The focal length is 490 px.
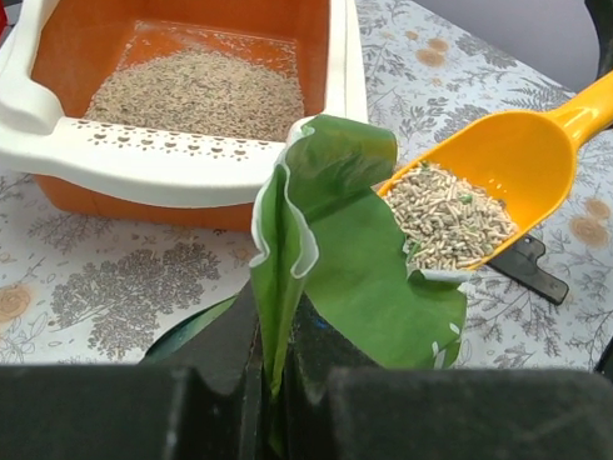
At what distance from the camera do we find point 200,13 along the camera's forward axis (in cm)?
59.4

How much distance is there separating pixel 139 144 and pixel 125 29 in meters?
0.31

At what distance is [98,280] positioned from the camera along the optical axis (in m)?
0.38

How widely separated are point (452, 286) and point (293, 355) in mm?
134

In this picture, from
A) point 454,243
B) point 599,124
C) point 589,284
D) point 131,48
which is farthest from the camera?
point 131,48

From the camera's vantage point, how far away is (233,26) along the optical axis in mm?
607

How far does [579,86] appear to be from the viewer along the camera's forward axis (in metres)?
0.71

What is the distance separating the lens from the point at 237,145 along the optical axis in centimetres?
34.5

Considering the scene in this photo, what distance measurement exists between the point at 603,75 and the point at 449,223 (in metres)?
0.15

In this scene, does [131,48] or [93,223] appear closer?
[93,223]

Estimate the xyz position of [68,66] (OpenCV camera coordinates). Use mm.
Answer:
(-211, -144, 419)

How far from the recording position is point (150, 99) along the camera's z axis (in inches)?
19.34

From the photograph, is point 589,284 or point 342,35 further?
point 589,284

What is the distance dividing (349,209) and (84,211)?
12.19 inches

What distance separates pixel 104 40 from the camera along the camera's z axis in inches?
19.93

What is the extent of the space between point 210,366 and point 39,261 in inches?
14.32

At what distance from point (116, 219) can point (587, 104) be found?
1.161 ft

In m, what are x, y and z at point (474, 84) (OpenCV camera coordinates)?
(0.219, -0.190, 0.645)

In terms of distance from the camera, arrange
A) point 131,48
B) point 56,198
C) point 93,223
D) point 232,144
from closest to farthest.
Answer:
point 232,144 < point 56,198 < point 93,223 < point 131,48

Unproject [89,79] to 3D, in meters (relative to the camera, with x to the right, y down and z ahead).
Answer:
(-0.217, -0.151, 0.476)

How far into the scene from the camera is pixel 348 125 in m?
0.14

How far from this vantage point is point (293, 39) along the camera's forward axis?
0.62 meters
